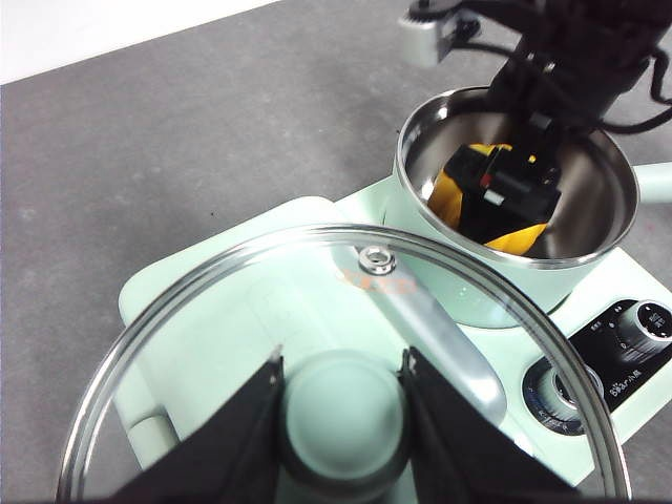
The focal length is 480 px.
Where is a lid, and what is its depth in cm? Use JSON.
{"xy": [299, 364], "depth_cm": 10.8}
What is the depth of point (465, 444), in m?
0.08
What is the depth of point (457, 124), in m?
0.35
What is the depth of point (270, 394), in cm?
9.9
